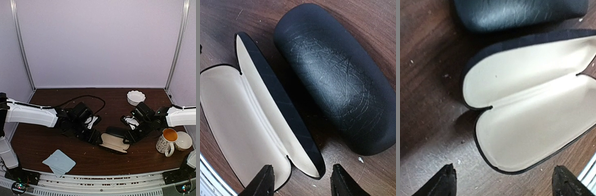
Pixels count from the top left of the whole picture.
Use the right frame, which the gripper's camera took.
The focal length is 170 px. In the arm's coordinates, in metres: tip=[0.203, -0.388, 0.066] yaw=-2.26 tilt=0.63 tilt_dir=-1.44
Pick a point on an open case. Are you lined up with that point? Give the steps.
Open case: at (538, 111)
Going straight down, the gripper lands at: (495, 166)
Gap right in the image ≈ 0.052 m
Gap up in the image ≈ 0.033 m
Image right, in the arm's axes = (cos(yaw), sin(yaw)) = (cos(-2.26), sin(-2.26)) = (-0.636, -0.772)
Image up, in the arm's axes = (-sin(yaw), cos(yaw)) = (0.772, -0.636)
Move = gap right × image right + gap up × image up = 0.052 × (-0.636, -0.772) + 0.033 × (0.772, -0.636) = (-0.008, -0.061) m
Target = tip + move = (0.203, -0.388) + (-0.008, -0.061) = (0.195, -0.449) m
Length of the move = √((-0.008)² + (-0.061)²) = 0.062 m
Lined up (within 0.02 m)? 0.062 ≥ 0.02, so no
